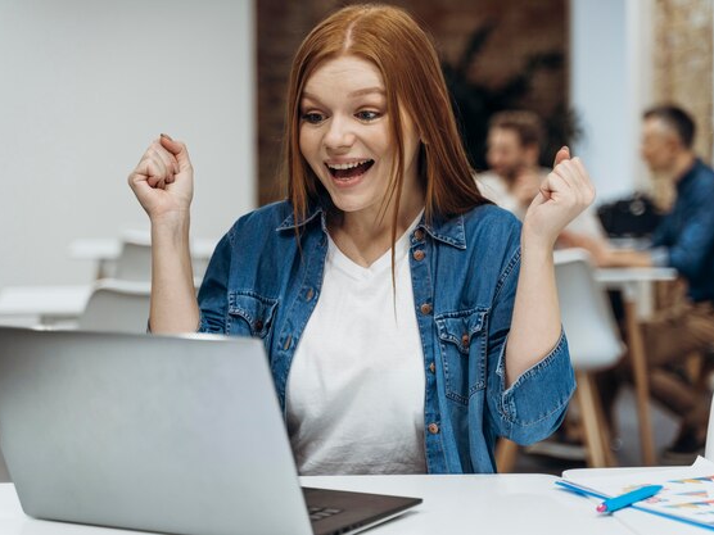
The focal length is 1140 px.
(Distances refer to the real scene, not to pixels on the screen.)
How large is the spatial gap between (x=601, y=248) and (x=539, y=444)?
0.80 meters

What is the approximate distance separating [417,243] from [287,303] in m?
0.21

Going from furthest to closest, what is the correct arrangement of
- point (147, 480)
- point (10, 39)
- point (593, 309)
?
point (10, 39)
point (593, 309)
point (147, 480)

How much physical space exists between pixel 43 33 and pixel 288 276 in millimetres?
3554

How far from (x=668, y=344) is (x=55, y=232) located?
288cm

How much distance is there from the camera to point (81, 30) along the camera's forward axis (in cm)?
548

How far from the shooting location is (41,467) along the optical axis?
3.53ft

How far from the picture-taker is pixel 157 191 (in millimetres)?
1587

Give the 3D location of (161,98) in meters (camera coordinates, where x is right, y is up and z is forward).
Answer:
(-1.03, 0.89, 5.95)

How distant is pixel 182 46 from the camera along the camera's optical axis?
6.01 meters

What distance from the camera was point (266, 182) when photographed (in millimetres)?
9194

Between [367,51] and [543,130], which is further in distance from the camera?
[543,130]

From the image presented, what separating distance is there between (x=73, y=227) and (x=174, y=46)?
3.76 ft

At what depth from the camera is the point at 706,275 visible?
14.2ft

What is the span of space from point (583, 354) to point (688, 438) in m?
0.89

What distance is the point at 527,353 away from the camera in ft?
4.78

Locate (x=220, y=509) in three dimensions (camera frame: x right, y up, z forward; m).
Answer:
(-0.12, -0.21, 0.99)

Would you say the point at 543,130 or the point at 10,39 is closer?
the point at 10,39

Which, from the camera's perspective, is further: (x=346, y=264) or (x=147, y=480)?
(x=346, y=264)

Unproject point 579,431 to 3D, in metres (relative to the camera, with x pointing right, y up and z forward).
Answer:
(0.88, -0.65, 4.49)

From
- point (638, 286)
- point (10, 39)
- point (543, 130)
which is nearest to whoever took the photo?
point (10, 39)

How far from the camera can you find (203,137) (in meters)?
6.04

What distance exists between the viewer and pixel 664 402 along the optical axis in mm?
4526
